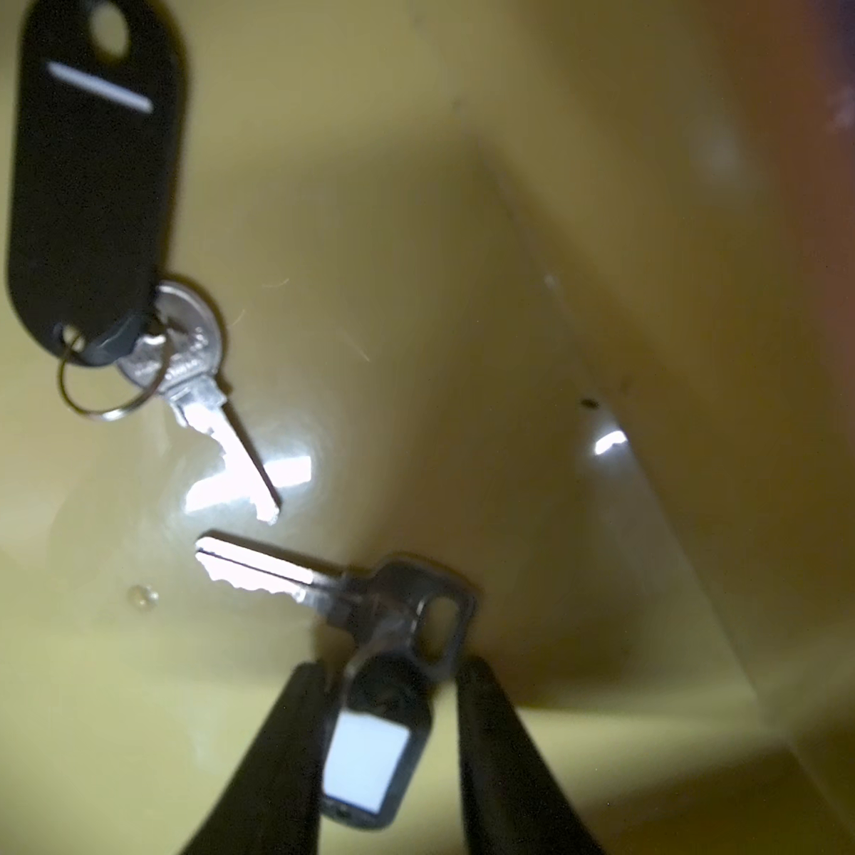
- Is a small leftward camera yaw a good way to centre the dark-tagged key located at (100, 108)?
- yes
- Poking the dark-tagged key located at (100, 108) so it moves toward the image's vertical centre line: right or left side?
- left
